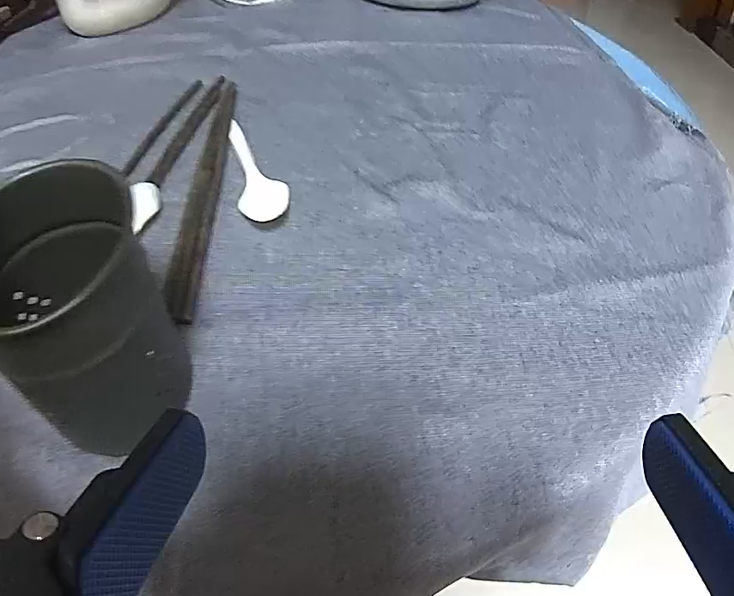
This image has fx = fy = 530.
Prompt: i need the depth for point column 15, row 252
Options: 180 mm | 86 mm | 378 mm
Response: 180 mm

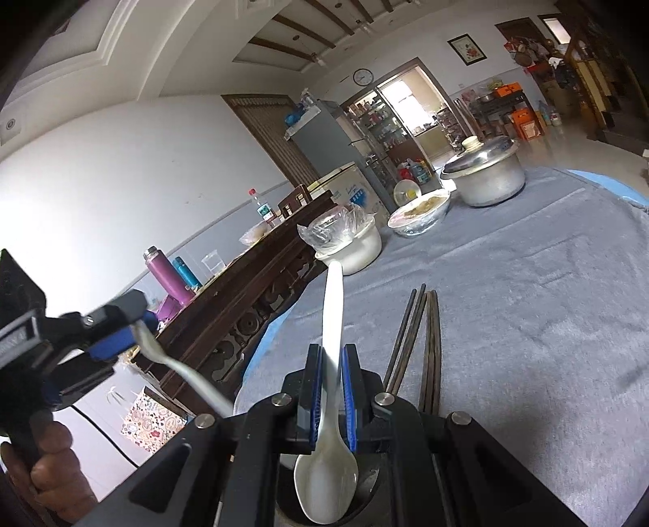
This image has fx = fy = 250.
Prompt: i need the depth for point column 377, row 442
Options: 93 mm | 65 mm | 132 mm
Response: 65 mm

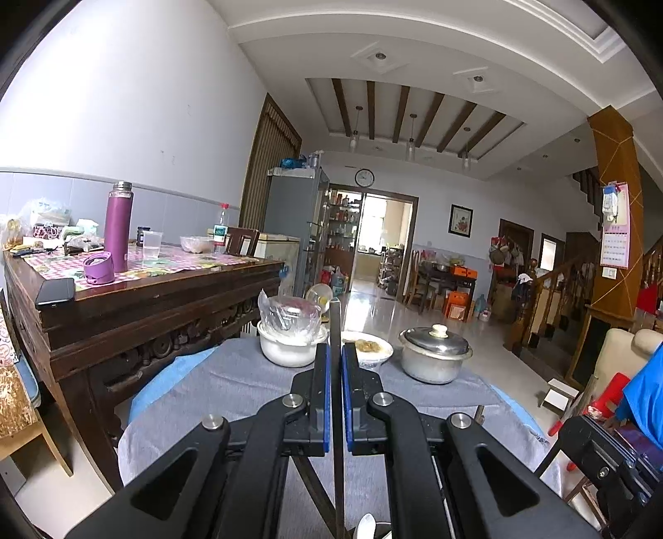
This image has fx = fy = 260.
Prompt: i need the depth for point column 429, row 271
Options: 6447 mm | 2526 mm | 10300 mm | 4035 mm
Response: 4035 mm

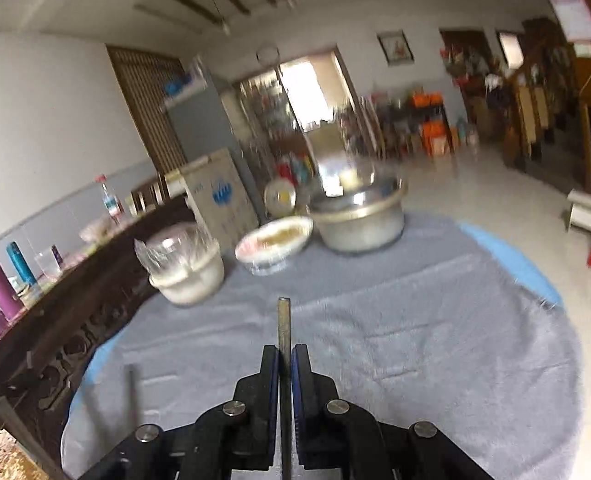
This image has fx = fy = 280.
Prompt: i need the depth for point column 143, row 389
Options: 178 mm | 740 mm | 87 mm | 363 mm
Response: 363 mm

